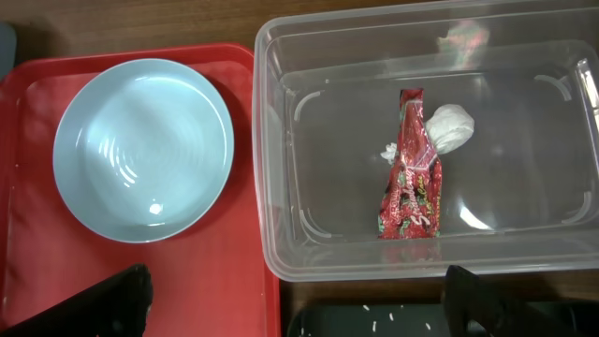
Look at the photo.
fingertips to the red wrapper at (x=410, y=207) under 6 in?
No.
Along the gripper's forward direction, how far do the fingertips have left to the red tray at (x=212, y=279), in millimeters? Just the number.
150
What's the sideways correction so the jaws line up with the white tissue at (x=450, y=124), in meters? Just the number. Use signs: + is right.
0.135
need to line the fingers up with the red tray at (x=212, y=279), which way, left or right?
left
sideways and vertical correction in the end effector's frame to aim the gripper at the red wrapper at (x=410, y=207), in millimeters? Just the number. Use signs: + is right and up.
(100, -73)
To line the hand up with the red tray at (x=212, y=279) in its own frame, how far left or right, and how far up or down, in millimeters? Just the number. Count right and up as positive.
(-82, -150)
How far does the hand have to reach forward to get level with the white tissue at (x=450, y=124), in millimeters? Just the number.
188
